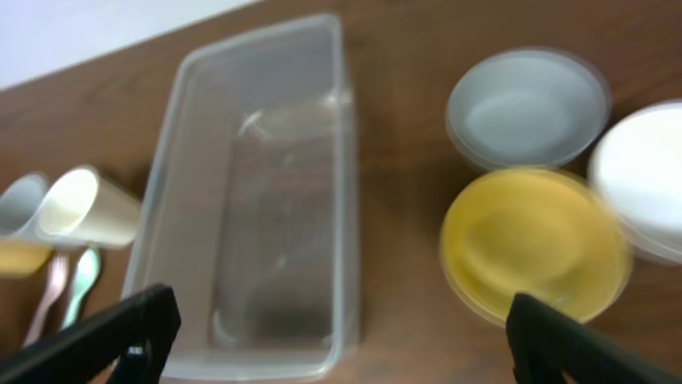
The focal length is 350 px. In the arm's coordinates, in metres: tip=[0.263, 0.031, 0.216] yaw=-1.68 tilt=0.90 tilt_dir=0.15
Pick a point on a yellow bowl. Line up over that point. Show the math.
Yellow bowl: pixel (534, 244)
Where the gripper would land: (420, 339)
Error right in the picture ~ 0.101 m
Error up in the picture ~ 0.072 m
Picture right, in the arm's axes = (cos(yaw), sin(yaw)) = (cos(-1.68), sin(-1.68)) = (-0.109, -0.994)
Picture up, in the arm's axes = (-sin(yaw), cos(yaw)) = (0.994, -0.109)
Move = error right * picture right + error up * picture up = 0.101 * (-0.109, -0.994) + 0.072 * (0.994, -0.109) = (0.061, -0.108) m
New position = tip + move = (0.263, 0.031) + (0.061, -0.108) = (0.324, -0.077) m
Length of the move = sqrt(0.061**2 + (-0.108)**2) = 0.124 m
Already lined up (within 0.02 m)? 0.124 >= 0.02, so no
